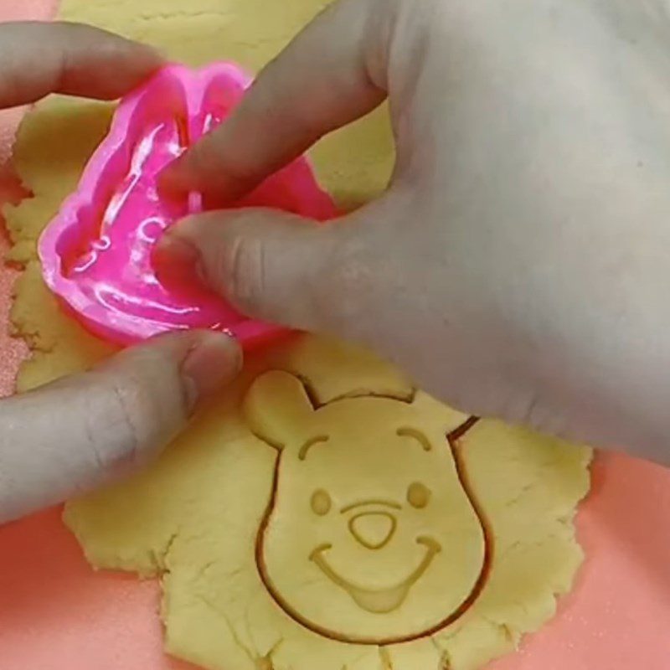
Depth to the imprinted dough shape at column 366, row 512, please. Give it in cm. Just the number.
41.0
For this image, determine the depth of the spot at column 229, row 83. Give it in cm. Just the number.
43.5
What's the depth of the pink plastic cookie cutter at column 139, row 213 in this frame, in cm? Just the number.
43.1
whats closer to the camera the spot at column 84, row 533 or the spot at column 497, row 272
spot at column 497, row 272
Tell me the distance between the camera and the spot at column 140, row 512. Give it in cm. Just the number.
41.3
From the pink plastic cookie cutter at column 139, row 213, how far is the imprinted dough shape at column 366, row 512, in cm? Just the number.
8.1
